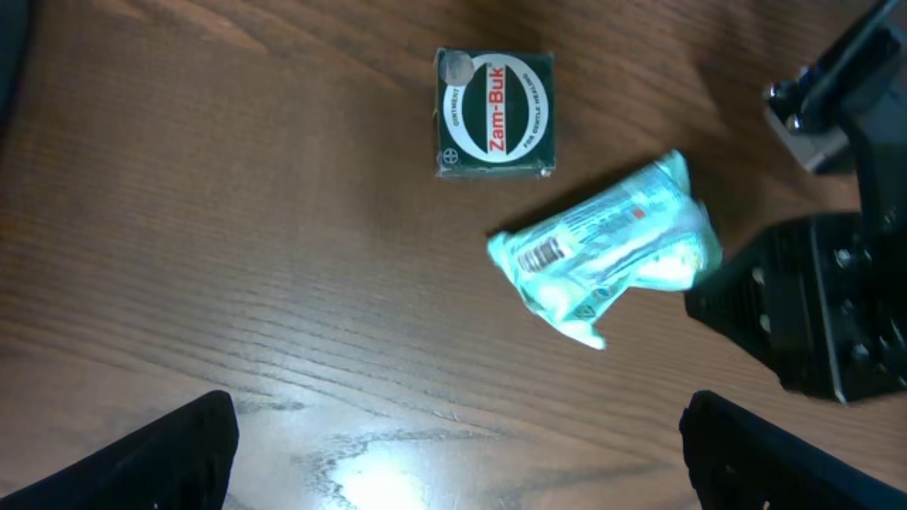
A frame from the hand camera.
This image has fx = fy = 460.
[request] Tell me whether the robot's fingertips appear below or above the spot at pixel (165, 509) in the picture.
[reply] above
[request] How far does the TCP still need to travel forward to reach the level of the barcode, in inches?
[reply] 5.8 inches
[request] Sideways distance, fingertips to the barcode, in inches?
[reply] 1.9 inches to the right
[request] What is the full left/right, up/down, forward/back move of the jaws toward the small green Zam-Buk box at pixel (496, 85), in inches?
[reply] 0.8 inches to the right, 1.8 inches up, 7.2 inches forward
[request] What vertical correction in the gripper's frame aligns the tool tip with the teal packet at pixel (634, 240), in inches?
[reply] 1.0 inches down
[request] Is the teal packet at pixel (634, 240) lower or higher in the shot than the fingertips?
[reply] higher
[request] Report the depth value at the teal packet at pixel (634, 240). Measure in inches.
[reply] 9.5 inches
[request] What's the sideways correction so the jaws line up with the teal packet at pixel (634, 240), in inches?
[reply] 3.6 inches to the right
